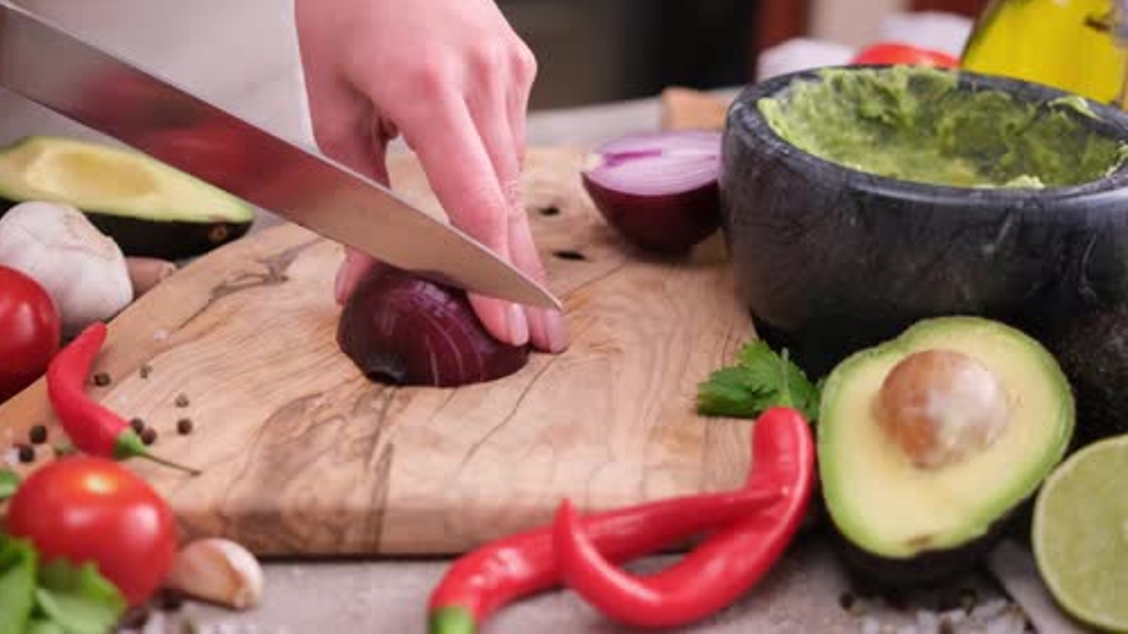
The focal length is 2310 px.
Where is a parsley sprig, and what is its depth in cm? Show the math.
Position in the image: (757, 386)
Opposite edges: (698, 390), (816, 386)
Span in pixels = sqrt((816 - 698)^2 + (390 - 386)^2) = 118 px
True span: about 3.6 cm
Distance = focal length * true span / span in pixels = 2310 * 3.6 / 118 = 70.5 cm
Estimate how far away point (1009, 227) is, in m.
0.694
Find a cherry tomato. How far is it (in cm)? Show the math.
Position in the image: (98, 521)
Opposite edges: (21, 483), (171, 560)
Span in pixels = sqrt((171 - 21)^2 + (560 - 483)^2) = 169 px
True span: about 4.6 cm
Distance = focal length * true span / span in pixels = 2310 * 4.6 / 169 = 62.9 cm
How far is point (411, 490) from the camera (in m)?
0.674
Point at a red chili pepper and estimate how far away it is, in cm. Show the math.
Position in the image: (87, 408)
Opposite edges: (60, 352), (125, 458)
Span in pixels = sqrt((125 - 60)^2 + (458 - 352)^2) = 124 px
True span: about 3.7 cm
Distance = focal length * true span / span in pixels = 2310 * 3.7 / 124 = 68.9 cm
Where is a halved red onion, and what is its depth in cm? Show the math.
Position in the image: (420, 333)
Opposite edges: (345, 309), (522, 365)
Span in pixels = sqrt((522 - 345)^2 + (365 - 309)^2) = 186 px
True span: about 5.8 cm
Distance = focal length * true span / span in pixels = 2310 * 5.8 / 186 = 72.0 cm
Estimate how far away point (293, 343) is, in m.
0.764
